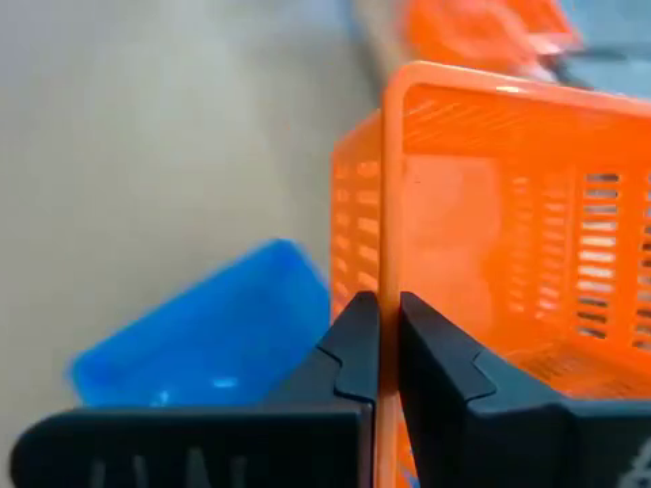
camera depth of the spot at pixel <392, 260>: 0.097 m
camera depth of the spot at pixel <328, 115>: 0.437 m
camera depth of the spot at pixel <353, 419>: 0.035 m
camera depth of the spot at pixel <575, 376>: 0.173 m
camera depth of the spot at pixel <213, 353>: 0.327 m
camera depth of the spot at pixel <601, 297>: 0.181 m
